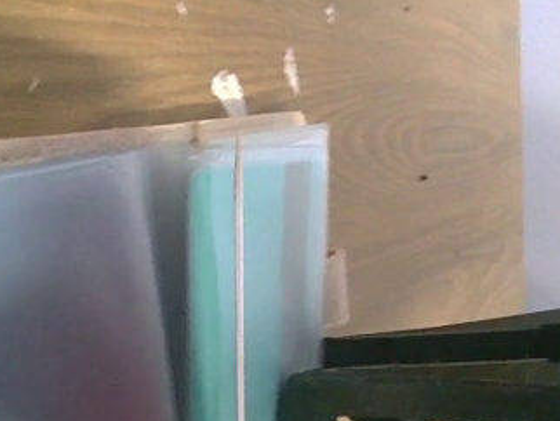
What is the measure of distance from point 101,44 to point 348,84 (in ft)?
0.398

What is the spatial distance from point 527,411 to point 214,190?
0.250 feet

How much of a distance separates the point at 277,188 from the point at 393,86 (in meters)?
0.133

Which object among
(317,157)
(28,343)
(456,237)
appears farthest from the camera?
(456,237)

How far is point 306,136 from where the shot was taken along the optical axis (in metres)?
0.173

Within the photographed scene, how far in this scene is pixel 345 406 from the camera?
0.158 meters

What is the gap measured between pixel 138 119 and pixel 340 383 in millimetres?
75

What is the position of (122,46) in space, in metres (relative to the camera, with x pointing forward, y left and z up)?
(0.137, 0.031, 0.032)

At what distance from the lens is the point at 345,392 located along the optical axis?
0.519ft

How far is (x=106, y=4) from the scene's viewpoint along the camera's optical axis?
0.439 ft

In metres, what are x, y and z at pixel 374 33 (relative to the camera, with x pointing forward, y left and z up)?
(0.262, -0.034, 0.064)

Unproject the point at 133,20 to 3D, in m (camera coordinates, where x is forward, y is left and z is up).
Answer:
(0.141, 0.030, 0.038)

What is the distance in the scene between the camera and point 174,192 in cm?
13.5

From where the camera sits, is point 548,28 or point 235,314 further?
point 548,28

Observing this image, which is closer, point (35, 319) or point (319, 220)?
point (35, 319)

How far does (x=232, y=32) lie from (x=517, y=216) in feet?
1.301

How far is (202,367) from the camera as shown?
0.452 ft

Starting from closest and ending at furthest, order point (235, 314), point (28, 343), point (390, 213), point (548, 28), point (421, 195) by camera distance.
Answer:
point (28, 343), point (235, 314), point (390, 213), point (421, 195), point (548, 28)

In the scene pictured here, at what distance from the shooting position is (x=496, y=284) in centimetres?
44.9

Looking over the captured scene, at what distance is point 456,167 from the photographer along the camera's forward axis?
0.365m

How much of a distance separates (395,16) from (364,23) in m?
0.036

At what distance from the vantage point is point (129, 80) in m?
0.138

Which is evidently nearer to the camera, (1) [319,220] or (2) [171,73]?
(2) [171,73]
